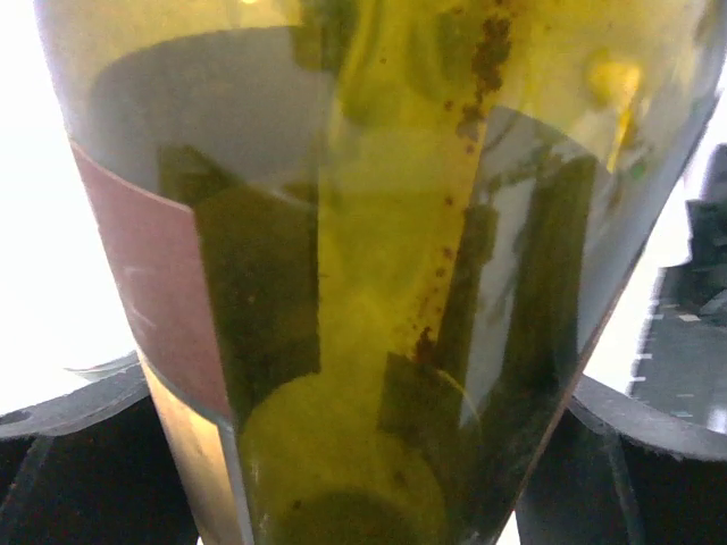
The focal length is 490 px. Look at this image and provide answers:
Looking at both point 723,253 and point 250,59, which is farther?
point 723,253

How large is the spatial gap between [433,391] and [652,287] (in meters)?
0.431

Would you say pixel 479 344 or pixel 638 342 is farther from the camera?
pixel 638 342

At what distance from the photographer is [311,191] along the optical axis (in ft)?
0.148

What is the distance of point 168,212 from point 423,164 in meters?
0.025

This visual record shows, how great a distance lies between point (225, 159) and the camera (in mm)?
45

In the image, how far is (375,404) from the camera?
0.175 feet

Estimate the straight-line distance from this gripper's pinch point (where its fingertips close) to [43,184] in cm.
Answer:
16.0

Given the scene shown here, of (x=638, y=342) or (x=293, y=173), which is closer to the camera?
(x=293, y=173)

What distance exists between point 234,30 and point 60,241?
22.7cm

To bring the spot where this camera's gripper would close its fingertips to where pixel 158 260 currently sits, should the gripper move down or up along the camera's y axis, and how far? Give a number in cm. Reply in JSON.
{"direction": "up", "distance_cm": 2.0}

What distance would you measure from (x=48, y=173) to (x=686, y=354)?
441 millimetres

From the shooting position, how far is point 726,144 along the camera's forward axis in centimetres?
45.1

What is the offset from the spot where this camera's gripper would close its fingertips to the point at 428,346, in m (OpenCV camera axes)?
(0.006, -0.011, -0.098)

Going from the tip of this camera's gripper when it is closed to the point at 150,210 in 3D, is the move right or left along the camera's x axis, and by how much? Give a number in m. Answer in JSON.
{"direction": "left", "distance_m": 0.022}

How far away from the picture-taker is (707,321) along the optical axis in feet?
1.270

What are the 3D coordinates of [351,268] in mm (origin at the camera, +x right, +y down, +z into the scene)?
(-1, 0, 48)

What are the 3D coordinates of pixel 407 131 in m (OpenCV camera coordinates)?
(0.004, -0.013, 0.043)

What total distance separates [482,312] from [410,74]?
24 mm

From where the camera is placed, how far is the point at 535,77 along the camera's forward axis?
0.042 m

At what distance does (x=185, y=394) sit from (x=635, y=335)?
0.413 metres

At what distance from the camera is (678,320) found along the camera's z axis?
15.35 inches

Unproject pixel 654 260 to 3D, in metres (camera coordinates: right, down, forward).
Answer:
(0.259, -0.011, 0.420)

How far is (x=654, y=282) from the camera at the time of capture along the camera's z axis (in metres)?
0.413

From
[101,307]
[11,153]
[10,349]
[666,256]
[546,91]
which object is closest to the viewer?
[546,91]

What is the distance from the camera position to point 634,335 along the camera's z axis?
0.390 meters

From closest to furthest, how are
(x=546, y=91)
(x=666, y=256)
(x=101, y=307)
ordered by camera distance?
1. (x=546, y=91)
2. (x=101, y=307)
3. (x=666, y=256)
